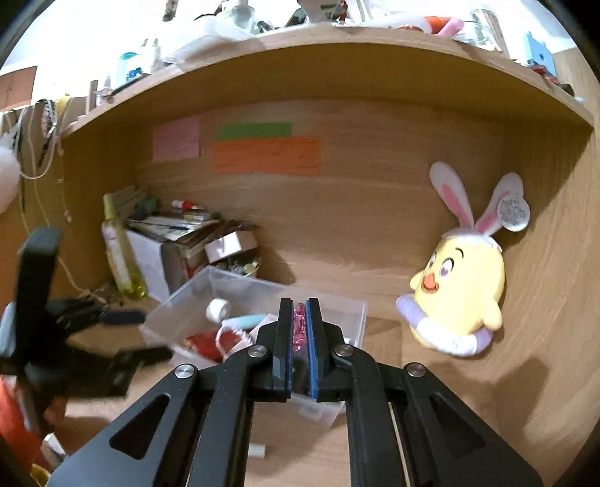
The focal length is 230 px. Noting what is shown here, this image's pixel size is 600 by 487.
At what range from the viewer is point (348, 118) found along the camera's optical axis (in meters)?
0.312

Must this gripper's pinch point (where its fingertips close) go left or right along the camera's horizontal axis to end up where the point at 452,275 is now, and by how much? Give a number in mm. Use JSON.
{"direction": "right", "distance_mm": 195}

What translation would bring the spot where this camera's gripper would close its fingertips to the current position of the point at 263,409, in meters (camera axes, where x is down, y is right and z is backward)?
(0.151, -0.040, -0.094)

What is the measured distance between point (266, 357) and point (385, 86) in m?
0.311

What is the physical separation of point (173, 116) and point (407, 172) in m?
0.452

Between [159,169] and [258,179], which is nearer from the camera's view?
[258,179]

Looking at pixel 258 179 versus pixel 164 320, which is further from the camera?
pixel 258 179

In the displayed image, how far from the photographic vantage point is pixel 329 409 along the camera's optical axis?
0.559ft

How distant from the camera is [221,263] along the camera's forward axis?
397mm

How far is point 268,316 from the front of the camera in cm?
34.9

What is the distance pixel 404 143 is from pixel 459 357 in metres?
0.345

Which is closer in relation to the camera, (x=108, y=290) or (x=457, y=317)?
(x=457, y=317)

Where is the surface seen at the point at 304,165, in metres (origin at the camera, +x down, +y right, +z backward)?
(-0.139, 0.014, -0.365)

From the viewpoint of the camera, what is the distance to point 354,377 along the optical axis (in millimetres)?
64

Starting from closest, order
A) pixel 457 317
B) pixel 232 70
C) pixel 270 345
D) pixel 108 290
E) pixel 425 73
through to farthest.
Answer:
pixel 270 345 → pixel 425 73 → pixel 232 70 → pixel 457 317 → pixel 108 290

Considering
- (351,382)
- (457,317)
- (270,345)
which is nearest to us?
(351,382)

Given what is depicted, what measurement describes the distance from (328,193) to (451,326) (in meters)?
0.275

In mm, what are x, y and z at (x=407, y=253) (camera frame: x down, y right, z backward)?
(7, 195, -376)

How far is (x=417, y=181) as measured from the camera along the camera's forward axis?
321 millimetres

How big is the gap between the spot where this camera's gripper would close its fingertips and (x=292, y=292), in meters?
0.197

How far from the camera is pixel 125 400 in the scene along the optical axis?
0.195 m

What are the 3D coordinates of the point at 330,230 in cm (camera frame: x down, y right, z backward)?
(-3.2, 6.0, -40.2)

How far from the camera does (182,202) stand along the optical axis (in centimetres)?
45.4

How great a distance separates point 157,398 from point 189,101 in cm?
39.7

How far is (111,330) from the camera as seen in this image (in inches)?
11.84

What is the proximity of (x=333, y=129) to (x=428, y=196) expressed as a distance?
184 mm

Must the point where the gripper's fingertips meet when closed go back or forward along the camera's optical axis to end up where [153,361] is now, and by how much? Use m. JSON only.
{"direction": "forward", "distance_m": 0.021}
